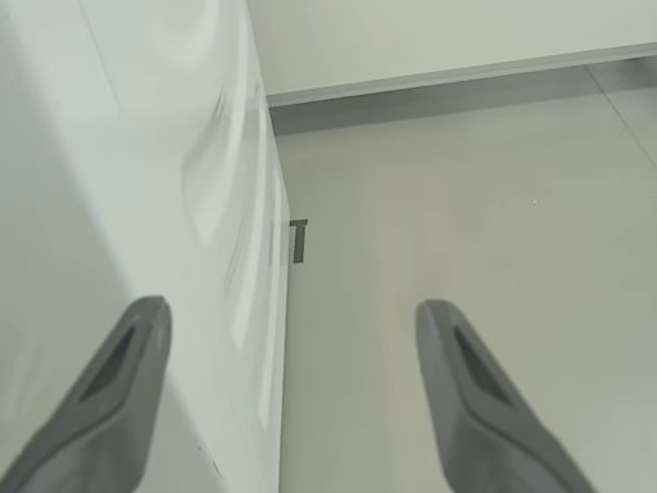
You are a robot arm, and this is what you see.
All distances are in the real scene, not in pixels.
the point at (598,437) to the point at (435,274) straight line = 228 millimeters
proximity winner the point at (601,242) vs the point at (209,181) = the point at (209,181)
closer one (the point at (19,217), the point at (435,274)) = the point at (19,217)
the point at (266,66) z-depth = 810 millimeters
